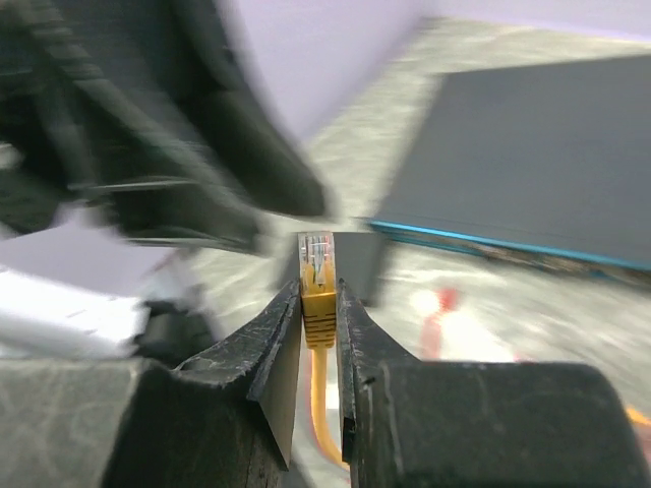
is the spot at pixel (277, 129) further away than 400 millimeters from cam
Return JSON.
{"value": false}
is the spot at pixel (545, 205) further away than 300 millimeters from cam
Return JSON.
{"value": true}
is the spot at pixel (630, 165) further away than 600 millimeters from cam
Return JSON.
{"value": false}
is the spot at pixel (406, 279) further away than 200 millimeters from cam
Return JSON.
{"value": true}
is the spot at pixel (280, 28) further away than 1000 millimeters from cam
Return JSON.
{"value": false}
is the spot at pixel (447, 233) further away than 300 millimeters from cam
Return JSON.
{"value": true}
